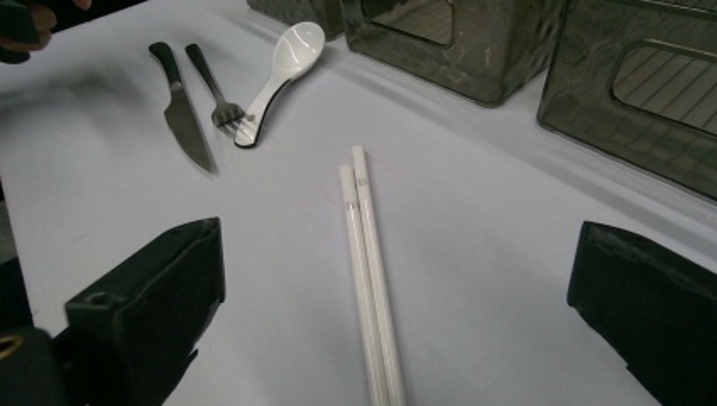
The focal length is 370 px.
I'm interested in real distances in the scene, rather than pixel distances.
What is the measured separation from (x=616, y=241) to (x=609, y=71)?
0.441ft

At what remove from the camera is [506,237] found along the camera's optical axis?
0.560ft

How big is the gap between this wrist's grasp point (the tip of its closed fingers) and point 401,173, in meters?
0.100

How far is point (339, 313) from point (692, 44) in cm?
17.7

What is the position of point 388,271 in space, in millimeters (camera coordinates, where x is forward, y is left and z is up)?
(169, -14, -31)

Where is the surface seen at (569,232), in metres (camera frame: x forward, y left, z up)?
(0.167, -0.096, -0.014)

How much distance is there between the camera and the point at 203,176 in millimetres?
234

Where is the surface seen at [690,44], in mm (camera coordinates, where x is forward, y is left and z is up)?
(143, -130, 62)

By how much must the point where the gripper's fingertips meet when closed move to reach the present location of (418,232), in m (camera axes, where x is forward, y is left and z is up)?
(0.069, -0.021, -0.008)

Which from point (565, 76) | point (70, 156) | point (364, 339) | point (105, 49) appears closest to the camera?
point (364, 339)

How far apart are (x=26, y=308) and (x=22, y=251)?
4.7cm

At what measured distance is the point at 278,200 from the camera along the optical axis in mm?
210

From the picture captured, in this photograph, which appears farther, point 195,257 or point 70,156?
point 70,156

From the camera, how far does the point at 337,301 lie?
6.42 inches

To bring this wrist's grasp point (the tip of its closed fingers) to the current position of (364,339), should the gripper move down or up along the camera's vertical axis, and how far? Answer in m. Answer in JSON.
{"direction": "down", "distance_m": 0.049}

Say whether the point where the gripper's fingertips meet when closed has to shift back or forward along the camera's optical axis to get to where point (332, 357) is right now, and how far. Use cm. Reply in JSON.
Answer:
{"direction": "forward", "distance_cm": 3.5}

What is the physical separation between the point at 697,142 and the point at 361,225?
0.154 m

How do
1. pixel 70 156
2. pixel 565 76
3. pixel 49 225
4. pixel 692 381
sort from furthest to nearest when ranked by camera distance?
pixel 70 156 → pixel 49 225 → pixel 565 76 → pixel 692 381

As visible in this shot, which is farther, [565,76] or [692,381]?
[565,76]

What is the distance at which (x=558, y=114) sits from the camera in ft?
0.671

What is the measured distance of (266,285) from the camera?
6.87 inches

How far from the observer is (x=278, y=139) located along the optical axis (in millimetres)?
247

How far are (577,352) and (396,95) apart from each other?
18.9 cm

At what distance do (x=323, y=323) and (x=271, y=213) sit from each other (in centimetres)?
7.3

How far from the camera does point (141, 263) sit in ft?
0.217

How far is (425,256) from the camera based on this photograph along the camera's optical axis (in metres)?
0.171

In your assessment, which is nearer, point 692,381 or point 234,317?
point 692,381
